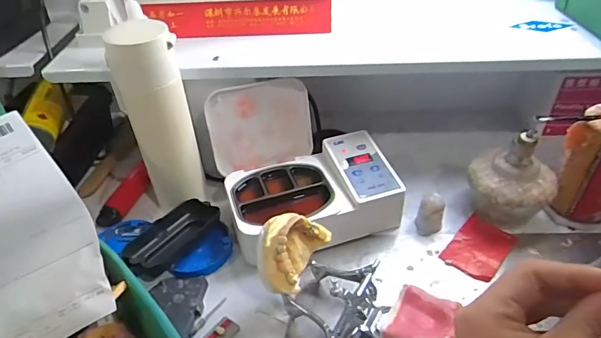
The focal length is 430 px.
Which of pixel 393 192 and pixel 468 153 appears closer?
pixel 393 192

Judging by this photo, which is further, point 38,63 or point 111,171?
point 111,171

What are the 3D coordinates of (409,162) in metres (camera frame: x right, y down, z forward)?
(0.152, -0.009, 0.598)

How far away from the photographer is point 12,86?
0.62m

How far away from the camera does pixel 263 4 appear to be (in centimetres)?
52.3

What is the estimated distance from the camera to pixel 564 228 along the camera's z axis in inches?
20.12

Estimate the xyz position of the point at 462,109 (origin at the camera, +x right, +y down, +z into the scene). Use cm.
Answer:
(28.4, -10.5, 75.3)

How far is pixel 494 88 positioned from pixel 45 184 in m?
0.63

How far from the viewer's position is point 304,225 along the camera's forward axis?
0.39 metres

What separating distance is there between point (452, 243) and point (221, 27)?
15.16 inches

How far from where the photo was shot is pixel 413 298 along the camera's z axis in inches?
14.63

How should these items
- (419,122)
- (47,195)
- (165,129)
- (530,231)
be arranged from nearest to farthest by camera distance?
(47,195)
(165,129)
(530,231)
(419,122)

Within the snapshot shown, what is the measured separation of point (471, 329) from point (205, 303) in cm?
27.3

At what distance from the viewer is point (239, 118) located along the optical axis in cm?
51.0

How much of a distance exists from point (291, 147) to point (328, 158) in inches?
2.10

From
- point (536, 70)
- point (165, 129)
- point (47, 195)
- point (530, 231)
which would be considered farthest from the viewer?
point (536, 70)

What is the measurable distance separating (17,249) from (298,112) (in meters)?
0.32

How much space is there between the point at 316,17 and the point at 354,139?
0.528 ft

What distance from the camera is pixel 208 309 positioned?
430 mm

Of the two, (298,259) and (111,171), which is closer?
(298,259)

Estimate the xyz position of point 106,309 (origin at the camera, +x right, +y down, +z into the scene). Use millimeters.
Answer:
(-167, 121, 366)

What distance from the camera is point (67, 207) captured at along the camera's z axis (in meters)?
0.39

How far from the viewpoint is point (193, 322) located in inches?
16.45
